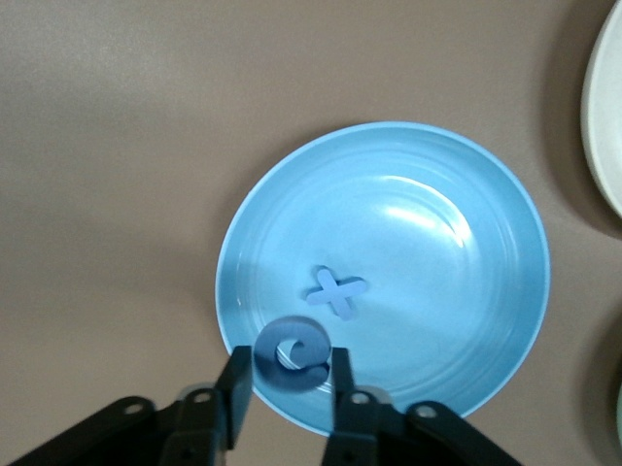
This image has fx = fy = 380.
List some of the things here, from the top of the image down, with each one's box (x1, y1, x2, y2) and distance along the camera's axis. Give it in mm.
blue plate: [216, 122, 550, 434]; 237 mm
blue letter x: [306, 268, 367, 320]; 236 mm

